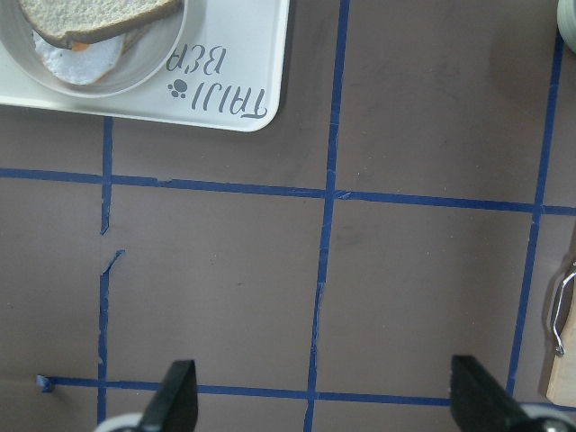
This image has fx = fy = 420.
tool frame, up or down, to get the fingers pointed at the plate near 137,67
Up

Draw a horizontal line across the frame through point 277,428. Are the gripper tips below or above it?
Above

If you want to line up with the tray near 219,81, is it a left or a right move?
Left

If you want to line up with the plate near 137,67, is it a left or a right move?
Left

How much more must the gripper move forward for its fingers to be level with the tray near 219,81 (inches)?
Approx. 12.1 inches

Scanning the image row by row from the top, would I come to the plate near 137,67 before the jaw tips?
Yes

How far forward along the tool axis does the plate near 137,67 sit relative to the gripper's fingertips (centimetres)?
Approx. 30.4 centimetres

